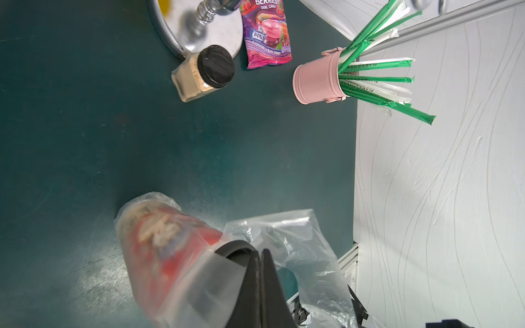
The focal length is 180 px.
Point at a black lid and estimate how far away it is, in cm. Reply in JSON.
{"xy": [216, 66], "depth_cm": 20.7}
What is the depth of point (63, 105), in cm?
20.4
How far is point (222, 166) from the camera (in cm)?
33.5
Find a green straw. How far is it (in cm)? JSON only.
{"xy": [345, 76], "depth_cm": 38.4}
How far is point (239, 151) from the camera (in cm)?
35.8
